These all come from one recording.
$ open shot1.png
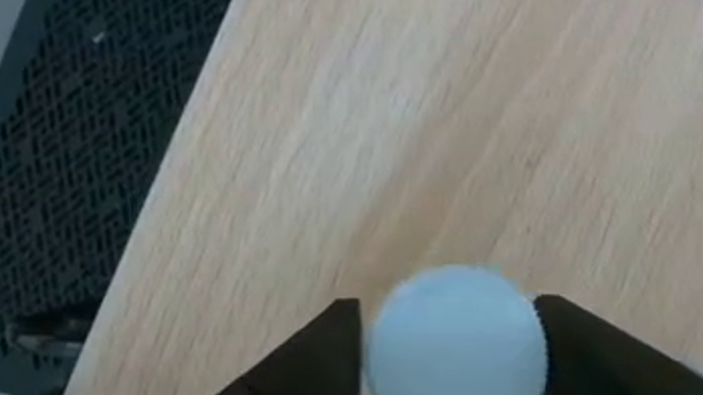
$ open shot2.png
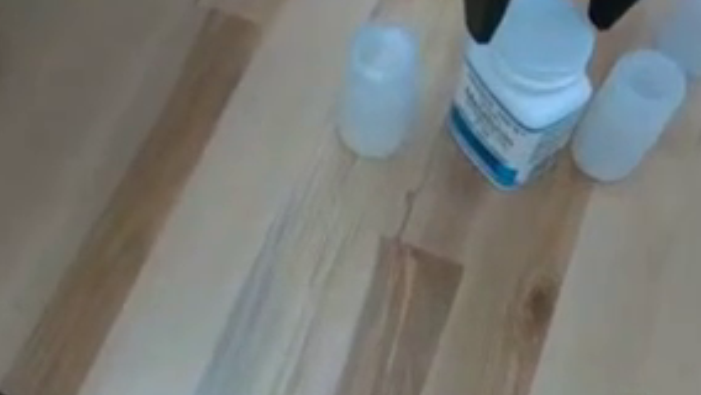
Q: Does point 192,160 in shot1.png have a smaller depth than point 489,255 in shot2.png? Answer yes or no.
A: Yes.
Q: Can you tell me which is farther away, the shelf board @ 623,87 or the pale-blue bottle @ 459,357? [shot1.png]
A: shelf board
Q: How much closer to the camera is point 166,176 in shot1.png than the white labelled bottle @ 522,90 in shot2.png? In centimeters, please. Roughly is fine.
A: 16
